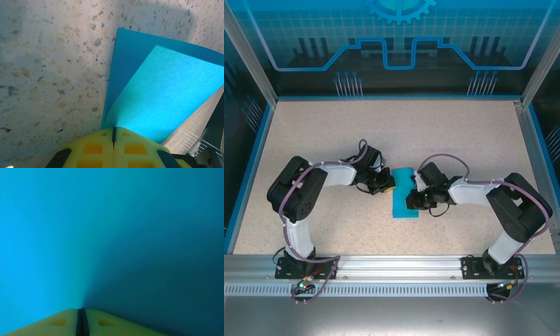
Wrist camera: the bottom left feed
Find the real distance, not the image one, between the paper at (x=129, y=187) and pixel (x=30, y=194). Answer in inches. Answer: 1.6 in
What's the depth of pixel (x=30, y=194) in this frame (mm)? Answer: 93 mm
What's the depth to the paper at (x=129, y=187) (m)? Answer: 0.075 m
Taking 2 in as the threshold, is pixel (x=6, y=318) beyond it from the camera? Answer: Yep
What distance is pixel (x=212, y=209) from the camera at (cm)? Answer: 6.7 cm
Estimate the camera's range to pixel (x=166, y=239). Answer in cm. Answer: 7.4 cm
